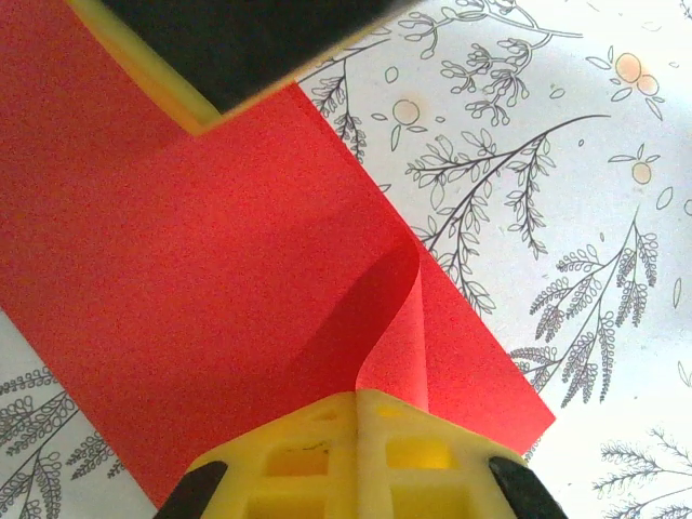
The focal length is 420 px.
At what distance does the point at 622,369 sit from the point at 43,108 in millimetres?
189

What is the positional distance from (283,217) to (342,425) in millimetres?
65

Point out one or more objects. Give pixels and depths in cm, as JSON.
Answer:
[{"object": "sheet", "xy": [217, 271], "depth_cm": 11.5}]

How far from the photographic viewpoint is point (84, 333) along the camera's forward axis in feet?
0.348

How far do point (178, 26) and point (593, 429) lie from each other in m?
0.149

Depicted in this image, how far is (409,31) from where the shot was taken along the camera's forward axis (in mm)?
143

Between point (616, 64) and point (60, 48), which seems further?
point (616, 64)

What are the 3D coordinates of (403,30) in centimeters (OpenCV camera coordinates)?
(1.8, -7.8, 14.3)

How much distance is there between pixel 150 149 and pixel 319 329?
0.069 m

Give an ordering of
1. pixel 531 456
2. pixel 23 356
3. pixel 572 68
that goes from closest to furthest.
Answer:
pixel 23 356
pixel 531 456
pixel 572 68

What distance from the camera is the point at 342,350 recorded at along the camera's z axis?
0.118 m

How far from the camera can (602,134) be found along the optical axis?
15.1cm

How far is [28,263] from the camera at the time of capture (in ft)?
0.349

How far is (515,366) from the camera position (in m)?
0.127

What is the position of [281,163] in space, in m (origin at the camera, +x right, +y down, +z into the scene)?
(-0.020, -0.028, 0.124)

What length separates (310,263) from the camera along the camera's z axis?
0.121m

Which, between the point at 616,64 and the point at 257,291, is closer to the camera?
the point at 257,291

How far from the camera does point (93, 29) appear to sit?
0.228 ft
